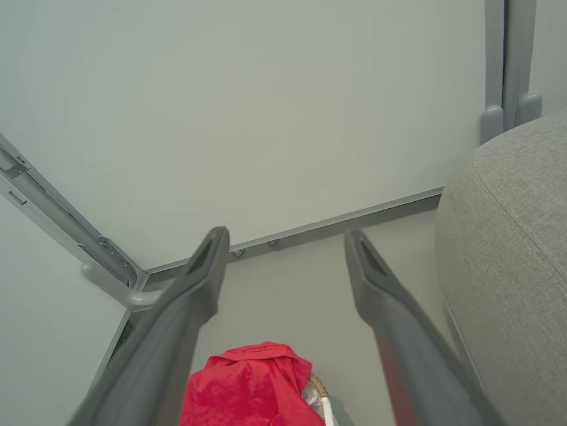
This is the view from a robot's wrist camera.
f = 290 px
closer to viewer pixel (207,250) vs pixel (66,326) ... Pixel (207,250).
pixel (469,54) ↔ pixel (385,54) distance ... 5.7 in.
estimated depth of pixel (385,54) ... 19.6 in.
